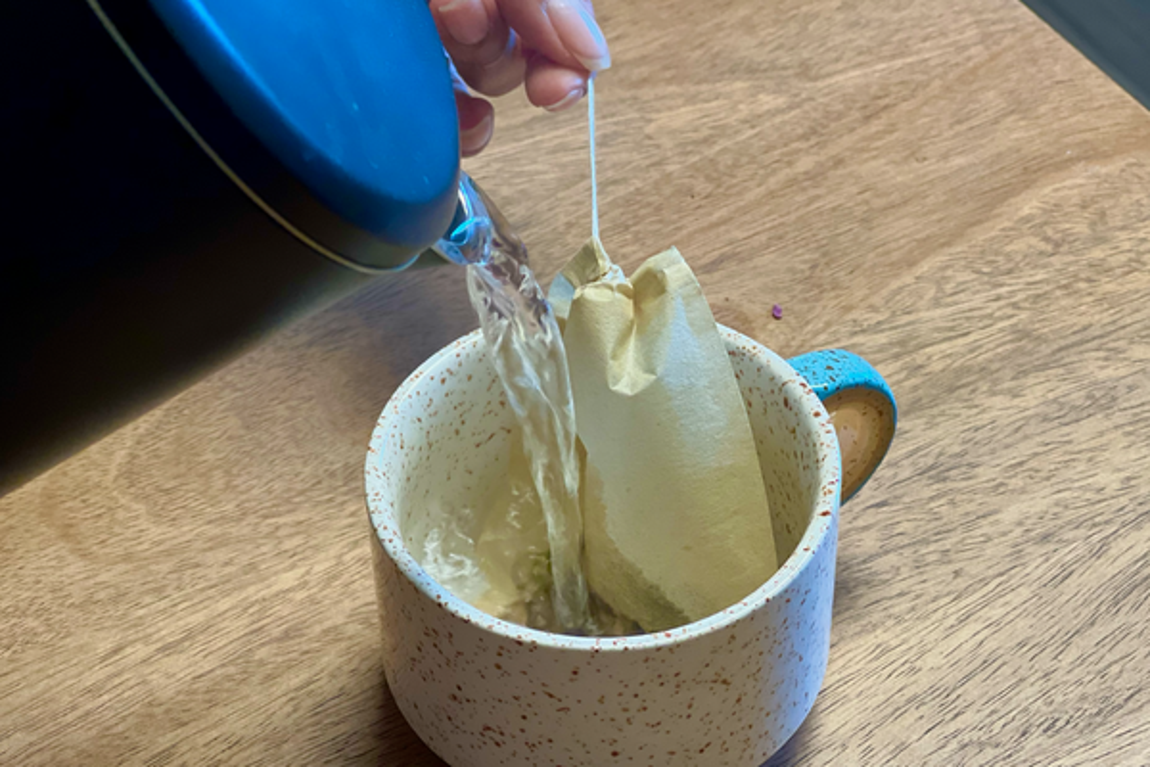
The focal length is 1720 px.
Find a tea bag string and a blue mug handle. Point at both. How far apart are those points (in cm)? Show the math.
Tea bag string: at (593, 158), depth ≈ 38.2 cm
Blue mug handle: at (853, 409), depth ≈ 36.1 cm
Offset across the image ≈ 7.8 cm
Depth offset = 38.2 − 36.1 = 2.1 cm
Distance = √(offset across the image² + depth offset²) = √(7.8² + 2.1²) = 8.1 cm
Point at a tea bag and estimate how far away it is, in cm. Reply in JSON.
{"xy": [662, 445], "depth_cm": 34.6}
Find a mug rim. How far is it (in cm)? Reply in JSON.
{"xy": [637, 641], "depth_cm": 29.7}
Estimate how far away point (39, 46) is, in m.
0.240
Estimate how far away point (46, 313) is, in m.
0.255
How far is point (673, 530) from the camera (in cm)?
35.0
